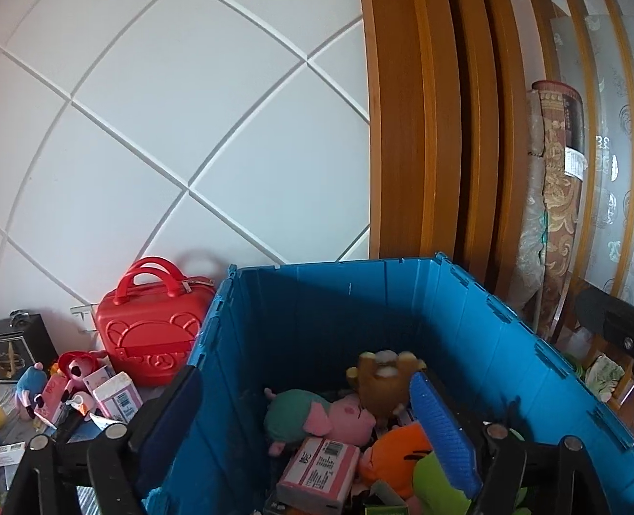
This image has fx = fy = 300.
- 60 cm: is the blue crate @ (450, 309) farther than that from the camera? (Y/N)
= N
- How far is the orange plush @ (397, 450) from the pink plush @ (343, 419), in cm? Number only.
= 12.4
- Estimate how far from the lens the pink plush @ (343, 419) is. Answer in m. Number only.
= 0.425
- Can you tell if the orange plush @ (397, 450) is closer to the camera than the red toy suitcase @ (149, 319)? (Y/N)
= Y
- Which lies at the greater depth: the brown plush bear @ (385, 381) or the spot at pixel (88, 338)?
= spot at pixel (88, 338)
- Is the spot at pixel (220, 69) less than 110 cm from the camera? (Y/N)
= Y
